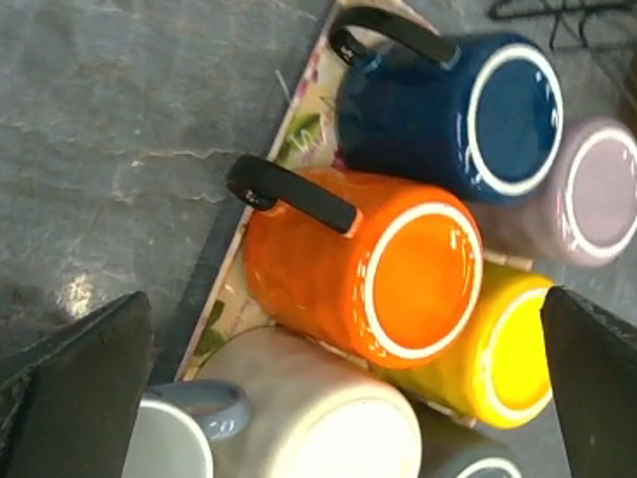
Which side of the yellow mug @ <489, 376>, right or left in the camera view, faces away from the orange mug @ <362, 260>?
Right.
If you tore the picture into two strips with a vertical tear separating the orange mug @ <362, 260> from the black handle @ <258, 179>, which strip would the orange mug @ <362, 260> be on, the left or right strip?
Right.
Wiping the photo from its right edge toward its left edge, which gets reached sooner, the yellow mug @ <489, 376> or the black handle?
The yellow mug.
